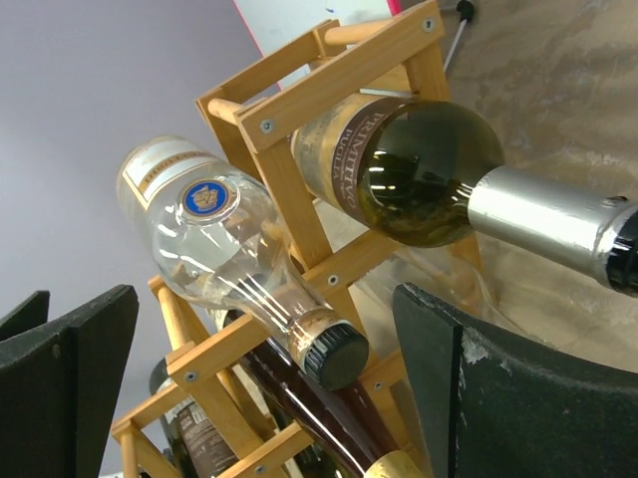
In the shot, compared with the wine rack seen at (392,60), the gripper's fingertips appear lower.
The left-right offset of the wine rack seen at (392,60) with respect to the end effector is 67 mm to the right.
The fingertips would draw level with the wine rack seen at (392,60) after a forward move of 139 mm.
